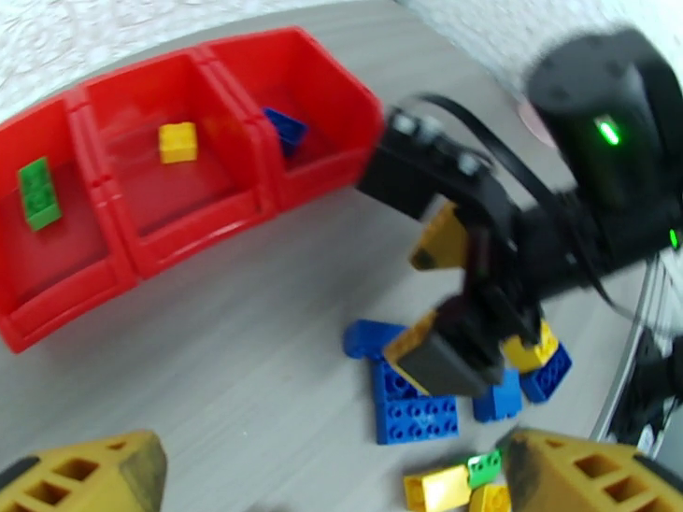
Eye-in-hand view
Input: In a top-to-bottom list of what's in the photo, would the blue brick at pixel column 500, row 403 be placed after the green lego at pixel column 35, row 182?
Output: yes
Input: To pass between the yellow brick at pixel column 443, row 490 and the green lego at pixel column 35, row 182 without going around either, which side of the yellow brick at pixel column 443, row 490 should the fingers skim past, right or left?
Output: left
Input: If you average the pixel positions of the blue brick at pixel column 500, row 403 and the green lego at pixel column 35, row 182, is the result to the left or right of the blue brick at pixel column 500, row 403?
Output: left
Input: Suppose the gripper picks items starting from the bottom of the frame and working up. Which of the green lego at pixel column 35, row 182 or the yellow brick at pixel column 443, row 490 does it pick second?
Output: the green lego
